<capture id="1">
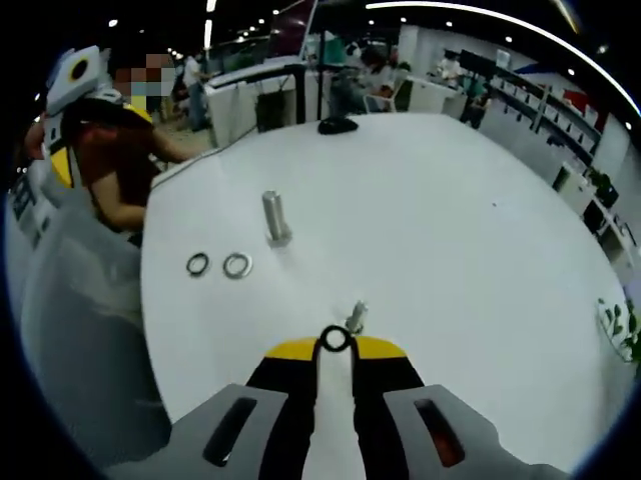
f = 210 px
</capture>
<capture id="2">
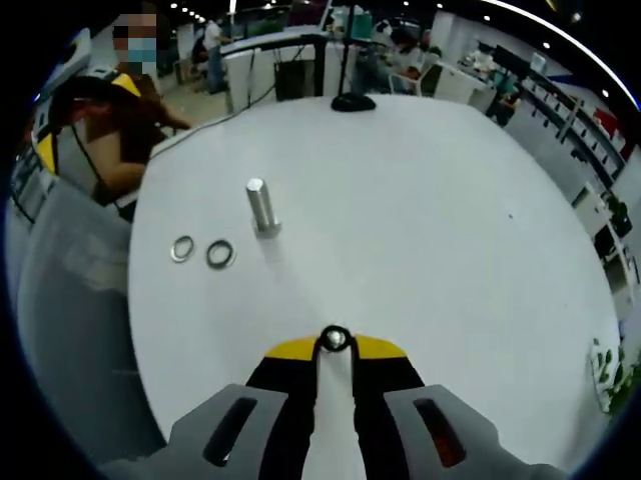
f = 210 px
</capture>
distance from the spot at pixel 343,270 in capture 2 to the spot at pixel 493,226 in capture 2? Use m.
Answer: 0.25 m.
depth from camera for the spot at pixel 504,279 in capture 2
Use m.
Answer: 0.21 m.
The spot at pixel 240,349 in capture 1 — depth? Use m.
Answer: 0.17 m.
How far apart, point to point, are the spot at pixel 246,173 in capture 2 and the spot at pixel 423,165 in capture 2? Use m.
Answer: 0.28 m.
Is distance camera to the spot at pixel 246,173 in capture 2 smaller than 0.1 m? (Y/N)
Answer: N.
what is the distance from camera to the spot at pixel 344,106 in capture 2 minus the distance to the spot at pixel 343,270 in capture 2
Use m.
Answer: 0.18 m.
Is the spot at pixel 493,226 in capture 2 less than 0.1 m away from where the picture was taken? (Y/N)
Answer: N.
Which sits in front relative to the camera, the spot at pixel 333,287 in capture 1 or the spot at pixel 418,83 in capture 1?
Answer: The spot at pixel 333,287 in capture 1.
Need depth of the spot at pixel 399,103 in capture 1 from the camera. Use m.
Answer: 2.54 m.
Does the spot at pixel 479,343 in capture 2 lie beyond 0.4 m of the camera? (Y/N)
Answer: N.
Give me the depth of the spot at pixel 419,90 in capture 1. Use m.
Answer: 2.27 m.
